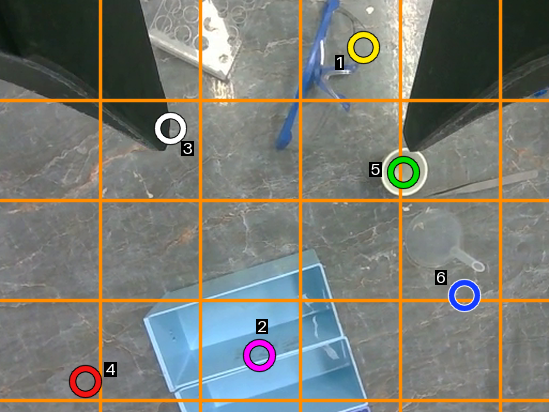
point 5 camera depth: 16 inches
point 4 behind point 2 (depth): 3 inches
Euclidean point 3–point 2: 9 inches
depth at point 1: 16 inches
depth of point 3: 17 inches
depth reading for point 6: 18 inches
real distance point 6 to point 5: 6 inches
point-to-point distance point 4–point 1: 18 inches
